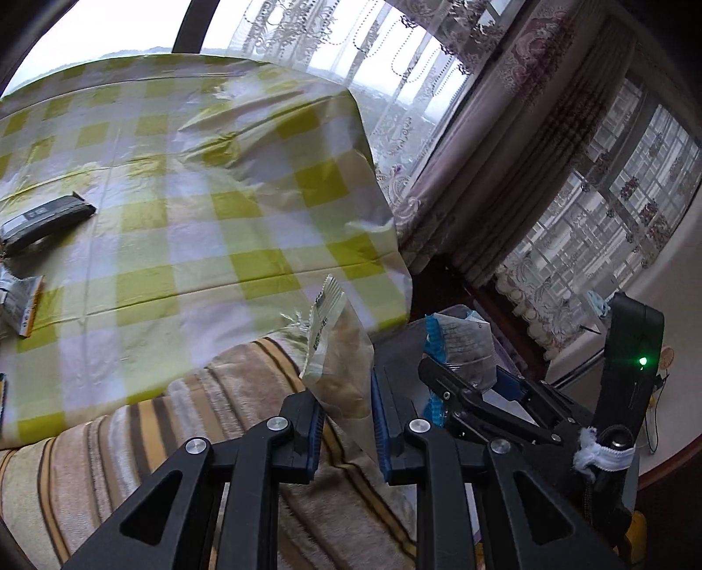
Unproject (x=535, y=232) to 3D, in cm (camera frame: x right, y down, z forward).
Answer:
(119.0, -44.8, 136.1)

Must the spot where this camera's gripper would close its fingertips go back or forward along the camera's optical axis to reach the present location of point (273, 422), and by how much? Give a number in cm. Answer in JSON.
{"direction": "back", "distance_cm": 5.2}

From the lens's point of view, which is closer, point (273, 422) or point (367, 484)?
point (273, 422)

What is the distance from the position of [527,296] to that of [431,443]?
179.1 centimetres

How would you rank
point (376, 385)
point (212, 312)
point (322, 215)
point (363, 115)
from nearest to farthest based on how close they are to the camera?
point (376, 385), point (212, 312), point (322, 215), point (363, 115)

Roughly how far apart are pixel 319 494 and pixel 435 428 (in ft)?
0.228

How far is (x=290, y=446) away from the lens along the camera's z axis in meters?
0.074

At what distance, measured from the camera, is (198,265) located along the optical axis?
0.217m

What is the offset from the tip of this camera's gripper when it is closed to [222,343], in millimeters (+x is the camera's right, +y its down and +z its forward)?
(-92, -5, 56)

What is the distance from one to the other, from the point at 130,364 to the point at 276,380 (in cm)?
11.2

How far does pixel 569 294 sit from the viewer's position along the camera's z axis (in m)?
1.230

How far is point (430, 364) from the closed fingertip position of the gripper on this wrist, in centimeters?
6.3

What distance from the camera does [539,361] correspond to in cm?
146.9

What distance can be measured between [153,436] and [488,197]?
5.543 feet

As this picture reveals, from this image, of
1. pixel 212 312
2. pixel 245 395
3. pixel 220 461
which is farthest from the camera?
pixel 212 312

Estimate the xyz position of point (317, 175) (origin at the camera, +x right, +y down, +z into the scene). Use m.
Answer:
(-0.037, -0.165, 0.322)

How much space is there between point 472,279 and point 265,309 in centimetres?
163.9

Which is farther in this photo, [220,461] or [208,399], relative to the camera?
[208,399]

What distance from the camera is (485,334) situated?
0.571 ft

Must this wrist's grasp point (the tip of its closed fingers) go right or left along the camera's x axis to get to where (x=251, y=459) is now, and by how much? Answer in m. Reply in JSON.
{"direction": "left", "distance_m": 0.026}

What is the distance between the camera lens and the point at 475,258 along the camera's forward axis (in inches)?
60.41

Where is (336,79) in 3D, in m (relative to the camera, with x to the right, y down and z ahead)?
(-0.029, -0.650, 0.589)

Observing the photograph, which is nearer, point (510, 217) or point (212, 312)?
point (212, 312)

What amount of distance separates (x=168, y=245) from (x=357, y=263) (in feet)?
0.677

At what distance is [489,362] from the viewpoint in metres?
0.171

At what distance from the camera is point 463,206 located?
42.19 inches

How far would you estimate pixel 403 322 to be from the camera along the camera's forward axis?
11.50 inches
